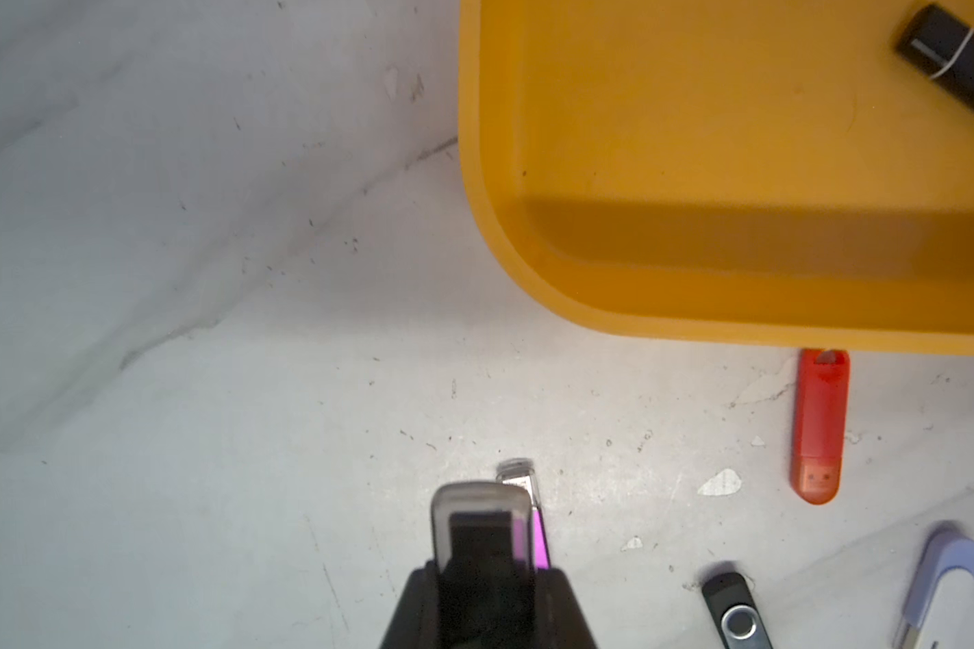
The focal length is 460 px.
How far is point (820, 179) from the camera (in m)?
0.178
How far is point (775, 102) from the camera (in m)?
0.175
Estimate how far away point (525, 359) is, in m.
0.195
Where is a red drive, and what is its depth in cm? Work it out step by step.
Location: (823, 364)
Edge pixels: (793, 425), (845, 428)
Apparent size = √((845 - 793)² + (428 - 425)²) = 52 px
Actual size ≈ 2.0 cm
Distance = focal length · actual size / apparent size = 460 · 2.0 / 52 = 17.7 cm
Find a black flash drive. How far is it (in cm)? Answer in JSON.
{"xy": [942, 44], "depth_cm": 16.3}
